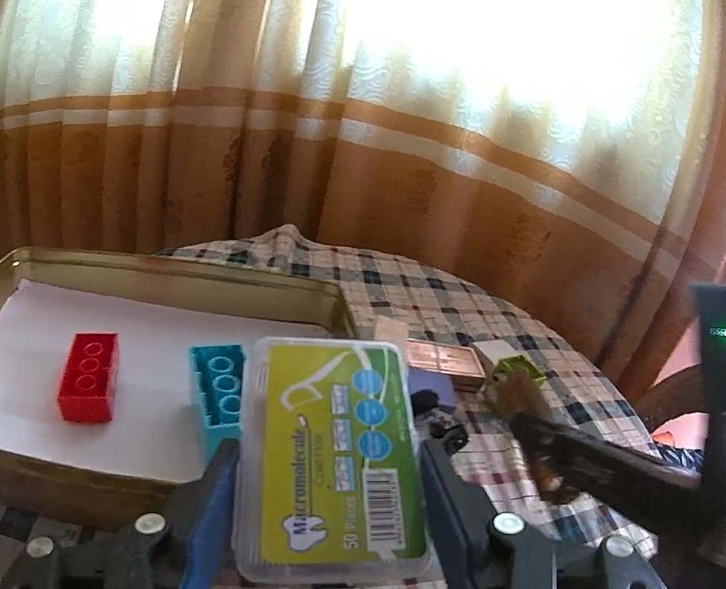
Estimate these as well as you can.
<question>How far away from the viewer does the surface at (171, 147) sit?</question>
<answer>0.614 m, roughly.</answer>
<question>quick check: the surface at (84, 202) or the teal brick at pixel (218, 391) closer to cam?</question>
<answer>the teal brick at pixel (218, 391)</answer>
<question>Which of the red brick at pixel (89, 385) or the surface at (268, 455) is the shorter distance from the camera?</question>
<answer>The surface at (268, 455), it seems.</answer>
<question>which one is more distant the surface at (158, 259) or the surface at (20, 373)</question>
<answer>It's the surface at (158, 259).</answer>
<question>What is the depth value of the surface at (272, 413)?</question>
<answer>About 0.106 m.</answer>
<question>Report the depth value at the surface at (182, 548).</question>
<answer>Looks like 0.060 m.</answer>
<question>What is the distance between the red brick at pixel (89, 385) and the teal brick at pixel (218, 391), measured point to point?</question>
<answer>The distance is about 0.085 m.</answer>
